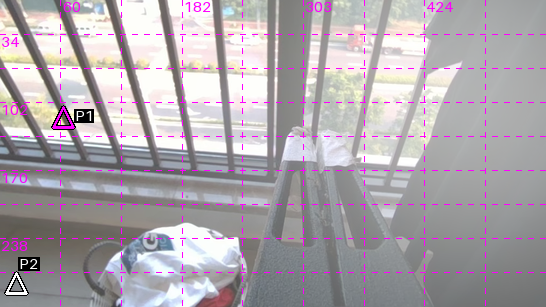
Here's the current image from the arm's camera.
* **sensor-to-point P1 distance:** 112.7 cm
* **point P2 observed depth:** 127.9 cm
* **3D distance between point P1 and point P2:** 64.6 cm
